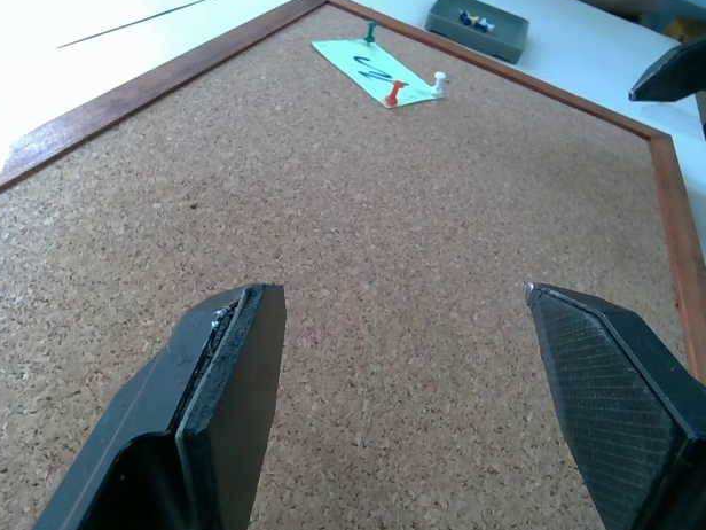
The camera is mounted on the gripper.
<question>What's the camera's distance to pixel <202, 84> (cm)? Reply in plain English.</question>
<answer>Along the camera's viewing axis, pixel <202, 84> is 24.2cm out.</answer>
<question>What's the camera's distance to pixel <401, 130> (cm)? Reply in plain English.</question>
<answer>Along the camera's viewing axis, pixel <401, 130> is 25.5cm out.</answer>
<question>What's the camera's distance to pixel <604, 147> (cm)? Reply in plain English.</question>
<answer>Along the camera's viewing axis, pixel <604, 147> is 30.2cm out.</answer>
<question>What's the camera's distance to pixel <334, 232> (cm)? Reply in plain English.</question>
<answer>Along the camera's viewing axis, pixel <334, 232> is 18.9cm out.</answer>
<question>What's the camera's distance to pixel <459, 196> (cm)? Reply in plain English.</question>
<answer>Along the camera's viewing axis, pixel <459, 196> is 22.5cm out.</answer>
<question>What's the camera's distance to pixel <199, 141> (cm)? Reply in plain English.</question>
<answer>Along the camera's viewing axis, pixel <199, 141> is 21.0cm out.</answer>
